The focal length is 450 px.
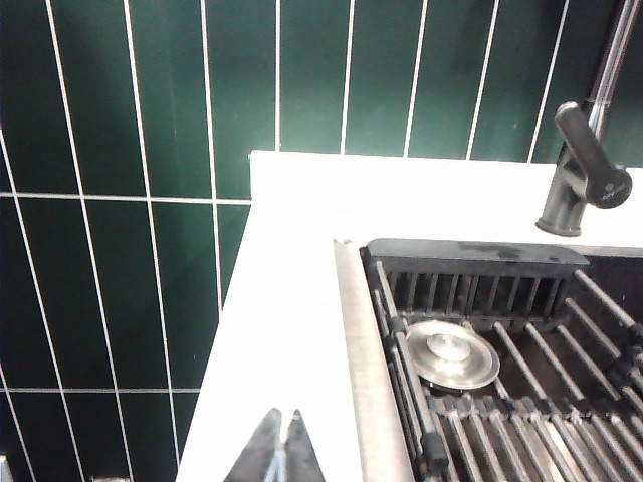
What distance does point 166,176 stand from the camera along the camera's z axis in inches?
21.49

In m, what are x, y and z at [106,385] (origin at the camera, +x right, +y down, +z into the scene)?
(-0.326, 0.209, 0.670)

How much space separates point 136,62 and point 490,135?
1.346 ft

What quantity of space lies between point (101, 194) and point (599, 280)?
56.5cm

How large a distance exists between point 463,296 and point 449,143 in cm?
20.0

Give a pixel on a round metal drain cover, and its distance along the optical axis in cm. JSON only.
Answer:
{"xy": [451, 350], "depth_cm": 38.9}

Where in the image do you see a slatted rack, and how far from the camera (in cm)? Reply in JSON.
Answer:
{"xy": [501, 432], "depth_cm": 33.4}

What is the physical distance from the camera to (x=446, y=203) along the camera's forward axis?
56.9cm

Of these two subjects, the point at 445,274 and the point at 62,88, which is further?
the point at 62,88

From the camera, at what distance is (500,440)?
0.33 meters

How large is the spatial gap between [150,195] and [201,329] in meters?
0.20

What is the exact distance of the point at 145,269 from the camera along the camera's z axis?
59.6 centimetres

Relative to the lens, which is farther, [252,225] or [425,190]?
[425,190]

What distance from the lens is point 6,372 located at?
2.135 feet

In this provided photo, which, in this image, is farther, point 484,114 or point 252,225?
point 484,114

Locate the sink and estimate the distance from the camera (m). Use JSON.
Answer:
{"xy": [563, 264], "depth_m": 0.435}

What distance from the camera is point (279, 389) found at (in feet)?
0.88

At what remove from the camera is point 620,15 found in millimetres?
422

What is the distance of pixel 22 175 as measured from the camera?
0.54 meters

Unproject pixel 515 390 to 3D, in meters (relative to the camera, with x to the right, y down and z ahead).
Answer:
(0.158, 0.126, 0.389)
